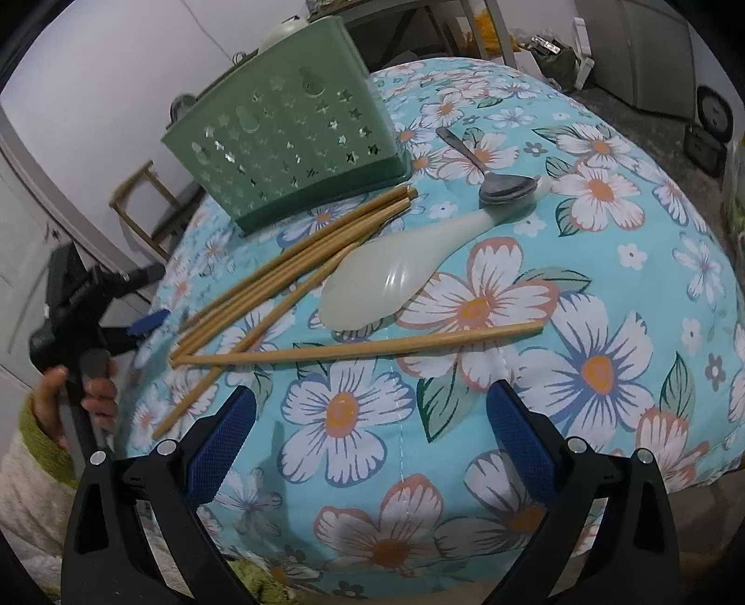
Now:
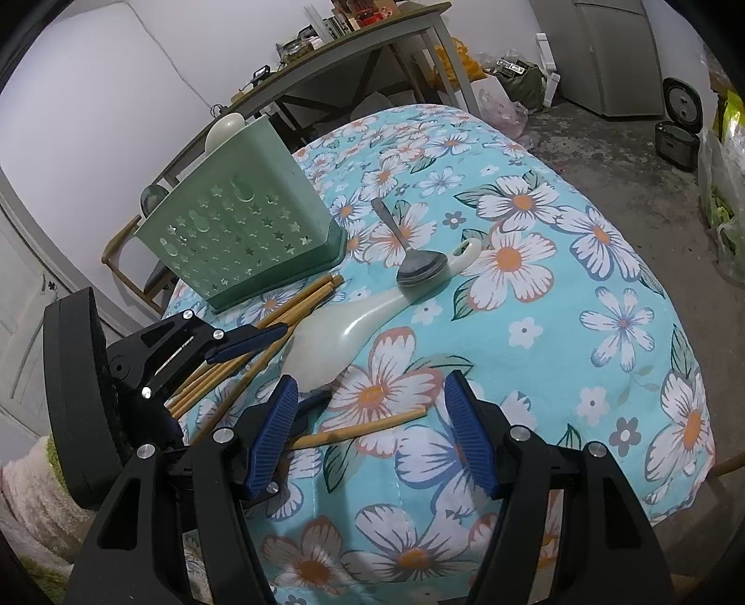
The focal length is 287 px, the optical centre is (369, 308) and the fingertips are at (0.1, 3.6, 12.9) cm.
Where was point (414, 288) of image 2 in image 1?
[502, 208]
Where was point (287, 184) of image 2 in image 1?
[362, 83]
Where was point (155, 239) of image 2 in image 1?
[185, 144]
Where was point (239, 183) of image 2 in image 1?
[307, 75]
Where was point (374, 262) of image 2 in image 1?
[452, 179]
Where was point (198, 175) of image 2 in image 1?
[255, 65]
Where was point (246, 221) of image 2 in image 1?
[306, 121]
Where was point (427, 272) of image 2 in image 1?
[515, 194]
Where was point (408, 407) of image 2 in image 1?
[523, 324]
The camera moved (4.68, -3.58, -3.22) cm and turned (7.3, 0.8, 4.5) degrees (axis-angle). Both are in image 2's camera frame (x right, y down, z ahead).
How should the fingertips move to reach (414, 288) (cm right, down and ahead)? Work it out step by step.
Match in image 1: (502, 208)
Lens distortion: too large to triangulate
Depth by eye ~ 18.4 cm
Right of the camera = (x - centre x) * depth / focal length = (414 - 369) * 18.4 / 287 = 2.9 cm
Down from the camera = (y - centre y) * depth / focal length = (288 - 308) * 18.4 / 287 = -1.3 cm
Offset = (right, down, depth) - fingertips = (2.9, -1.3, 18.4) - (0.1, 3.6, 12.9) = (2.8, -4.9, 5.5) cm
Between the fingers? no
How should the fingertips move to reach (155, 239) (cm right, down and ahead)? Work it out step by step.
Match in image 1: (185, 144)
Lens distortion: too large to triangulate
Depth by eye ~ 22.9 cm
Right of the camera ~ -22.1 cm
Down from the camera ~ -7.1 cm
Offset = (right, down, depth) - fingertips = (-22.1, -7.1, 22.9) - (0.1, 3.6, 12.9) = (-22.2, -10.7, 10.0) cm
Between the fingers? no
